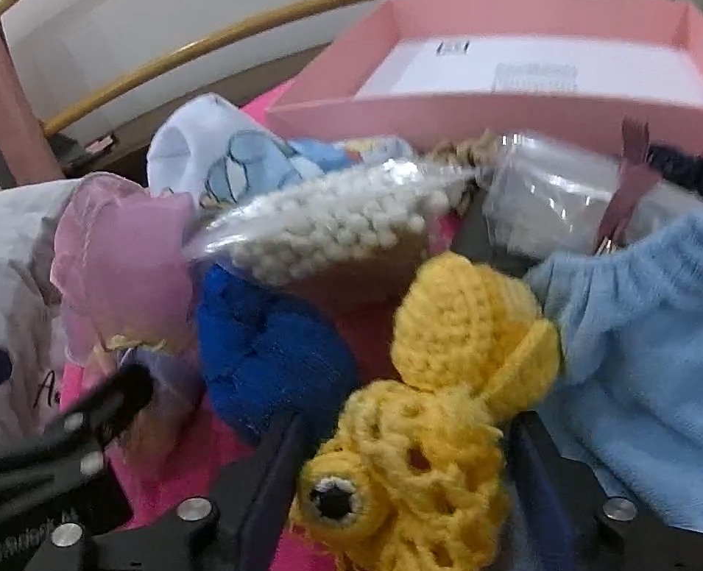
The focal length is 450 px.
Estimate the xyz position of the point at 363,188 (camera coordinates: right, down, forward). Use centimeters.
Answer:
(0.3, -2.7, 12.6)

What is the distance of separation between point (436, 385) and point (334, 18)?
155.0 centimetres

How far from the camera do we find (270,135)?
7.54 inches

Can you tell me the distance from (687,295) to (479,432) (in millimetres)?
60

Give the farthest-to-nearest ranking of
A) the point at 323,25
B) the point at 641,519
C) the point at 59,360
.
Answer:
the point at 323,25 > the point at 59,360 > the point at 641,519

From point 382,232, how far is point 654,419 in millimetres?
89

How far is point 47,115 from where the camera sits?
144.7 cm

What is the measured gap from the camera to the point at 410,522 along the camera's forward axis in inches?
3.56

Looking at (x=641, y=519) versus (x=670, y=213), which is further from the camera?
(x=670, y=213)

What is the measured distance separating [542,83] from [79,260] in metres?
0.29

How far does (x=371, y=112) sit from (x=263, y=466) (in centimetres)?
18.7

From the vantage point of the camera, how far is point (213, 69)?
1431 millimetres

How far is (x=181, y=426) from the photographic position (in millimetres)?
172

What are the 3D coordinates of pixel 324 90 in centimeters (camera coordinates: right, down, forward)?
(-2.2, -13.7, 30.0)

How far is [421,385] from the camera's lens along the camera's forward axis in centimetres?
10.4

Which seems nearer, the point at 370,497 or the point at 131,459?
the point at 370,497

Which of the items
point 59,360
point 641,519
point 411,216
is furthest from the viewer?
point 59,360

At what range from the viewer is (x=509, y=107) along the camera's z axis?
0.19 metres

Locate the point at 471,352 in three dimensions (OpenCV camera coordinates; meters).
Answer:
(0.027, 0.015, 0.100)

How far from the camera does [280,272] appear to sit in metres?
0.13

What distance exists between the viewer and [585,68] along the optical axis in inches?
11.04

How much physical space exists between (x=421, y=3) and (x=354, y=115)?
0.23 meters

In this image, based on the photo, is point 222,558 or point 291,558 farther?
point 291,558
